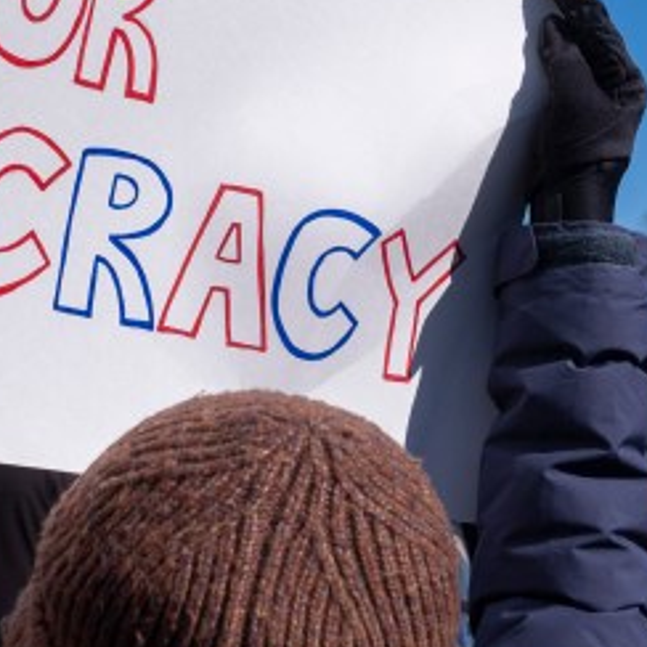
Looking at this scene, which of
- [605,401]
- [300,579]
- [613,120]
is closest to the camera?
[300,579]

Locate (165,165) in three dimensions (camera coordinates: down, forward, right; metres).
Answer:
(-0.18, 1.94, -0.18)

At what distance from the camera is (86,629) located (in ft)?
3.84

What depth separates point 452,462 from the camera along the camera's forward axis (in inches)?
83.0

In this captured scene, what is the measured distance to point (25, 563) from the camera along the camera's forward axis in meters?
5.29

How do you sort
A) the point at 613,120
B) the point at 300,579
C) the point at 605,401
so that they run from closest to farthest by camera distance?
the point at 300,579
the point at 605,401
the point at 613,120

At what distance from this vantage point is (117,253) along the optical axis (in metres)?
1.91

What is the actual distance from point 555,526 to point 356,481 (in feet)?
1.53

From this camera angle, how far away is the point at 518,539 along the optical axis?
64.3 inches

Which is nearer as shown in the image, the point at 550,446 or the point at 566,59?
the point at 550,446

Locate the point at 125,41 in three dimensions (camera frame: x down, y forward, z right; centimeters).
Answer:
(-32, 190, -22)

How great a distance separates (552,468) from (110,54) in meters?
0.69

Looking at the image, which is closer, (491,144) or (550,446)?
(550,446)

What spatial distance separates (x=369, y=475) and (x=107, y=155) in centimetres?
79

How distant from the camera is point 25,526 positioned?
5299 mm

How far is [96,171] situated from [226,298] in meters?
0.22

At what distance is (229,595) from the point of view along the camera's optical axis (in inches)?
44.4

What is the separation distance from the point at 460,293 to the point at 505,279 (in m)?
0.15

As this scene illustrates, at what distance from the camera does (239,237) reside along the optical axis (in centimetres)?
200

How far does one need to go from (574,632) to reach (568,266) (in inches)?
17.1

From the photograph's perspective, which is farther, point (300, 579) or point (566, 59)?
point (566, 59)

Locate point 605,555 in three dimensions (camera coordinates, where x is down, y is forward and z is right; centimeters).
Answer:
(22, 159, 27)

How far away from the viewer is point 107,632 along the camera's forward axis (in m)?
1.16
